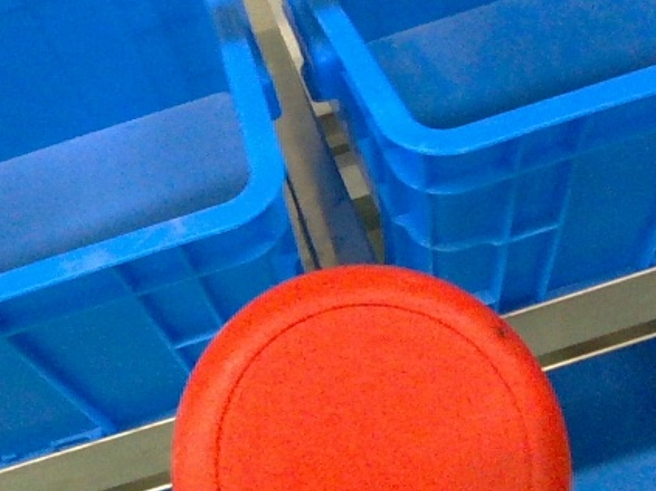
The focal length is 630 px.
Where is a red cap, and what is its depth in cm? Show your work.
Pixel: (372, 462)
Edge pixels: (174, 455), (568, 455)
Apparent size = 568 - 174 = 394 px
Actual size ~ 3.9 cm
Distance from the camera = focal length * actual size / apparent size = 630 * 3.9 / 394 = 6.2 cm
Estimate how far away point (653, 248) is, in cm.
34.0
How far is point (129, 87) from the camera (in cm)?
53.4
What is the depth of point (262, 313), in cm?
6.4
